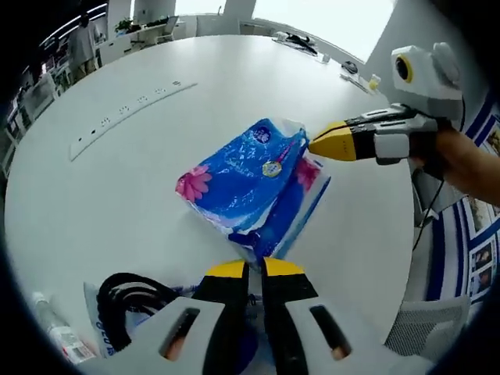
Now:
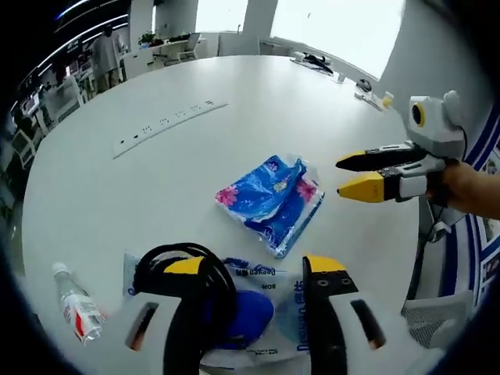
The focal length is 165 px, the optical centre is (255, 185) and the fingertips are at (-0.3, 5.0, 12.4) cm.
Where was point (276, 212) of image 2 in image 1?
[268, 214]
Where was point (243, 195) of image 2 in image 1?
[218, 183]
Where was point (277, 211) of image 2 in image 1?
[270, 212]
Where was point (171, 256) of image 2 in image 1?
[131, 286]
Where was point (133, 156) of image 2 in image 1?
[92, 154]
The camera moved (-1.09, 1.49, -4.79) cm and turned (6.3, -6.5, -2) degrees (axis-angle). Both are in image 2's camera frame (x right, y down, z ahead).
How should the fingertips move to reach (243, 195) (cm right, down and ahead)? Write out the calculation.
In image 1: (218, 183)
Lens distortion: small
Corrected for the turn = (218, 183) rotated by (-6.3, 6.5, 2) degrees = (237, 200)
Parallax in x = 237 - 243 = -6 px, too small to triangulate
Depth by eye ≈ 20.8 cm
Right of the camera = (x - centre x) · depth / focal length = (243 - 255) · 20.8 / 165 = -1.5 cm
Down from the camera = (y - centre y) · depth / focal length = (195 - 185) · 20.8 / 165 = 1.3 cm
Offset = (right, down, depth) - fingertips = (-1.5, 1.3, 20.8) - (-0.3, 5.0, 12.4) = (-1.2, -3.7, 8.4) cm
Would closing now pinch that exact spot? no
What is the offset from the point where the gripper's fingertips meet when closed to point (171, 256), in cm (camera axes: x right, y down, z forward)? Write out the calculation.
In image 1: (131, 286)
Lens distortion: too large to triangulate
Depth by eye ≈ 15.0 cm
Right of the camera ≈ -9.1 cm
Down from the camera ≈ 7.7 cm
Offset = (right, down, depth) - fingertips = (-9.1, 7.7, 15.0) - (-0.3, 5.0, 12.4) = (-8.8, 2.7, 2.6) cm
Would closing now pinch that exact spot? no
